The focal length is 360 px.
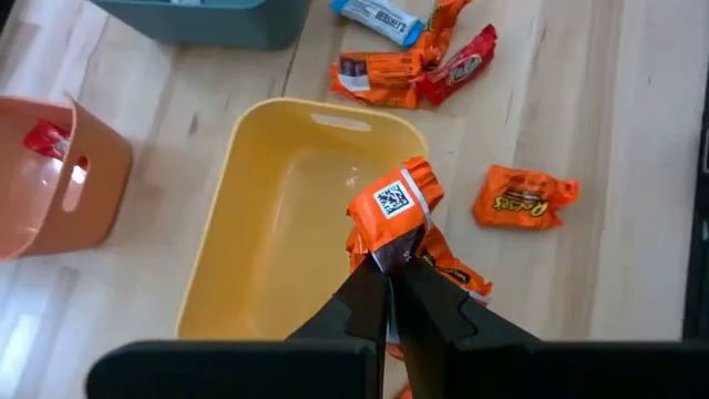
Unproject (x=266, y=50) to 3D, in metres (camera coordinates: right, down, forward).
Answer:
(-0.092, -0.153, 0.359)

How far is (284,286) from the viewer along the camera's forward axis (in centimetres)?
31.2

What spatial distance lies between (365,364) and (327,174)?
0.293 meters

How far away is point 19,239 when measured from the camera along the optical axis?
0.339 m

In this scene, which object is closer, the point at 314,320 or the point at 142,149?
the point at 314,320

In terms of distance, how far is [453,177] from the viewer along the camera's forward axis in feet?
1.027

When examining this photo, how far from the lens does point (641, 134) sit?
298 millimetres

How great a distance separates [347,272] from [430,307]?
24.1cm

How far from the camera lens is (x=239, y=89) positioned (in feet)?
1.172

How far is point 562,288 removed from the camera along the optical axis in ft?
0.937

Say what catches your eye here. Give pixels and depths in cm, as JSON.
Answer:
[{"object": "orange candy", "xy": [394, 211], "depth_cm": 9.1}]

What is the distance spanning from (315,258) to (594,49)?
310 millimetres

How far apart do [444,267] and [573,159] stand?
254 mm

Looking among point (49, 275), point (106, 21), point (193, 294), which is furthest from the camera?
point (106, 21)

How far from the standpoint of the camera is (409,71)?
32.1 cm

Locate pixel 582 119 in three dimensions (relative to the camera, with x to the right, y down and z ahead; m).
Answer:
(0.194, -0.072, 0.307)

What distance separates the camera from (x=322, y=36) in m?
0.356

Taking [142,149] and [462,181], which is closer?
[462,181]
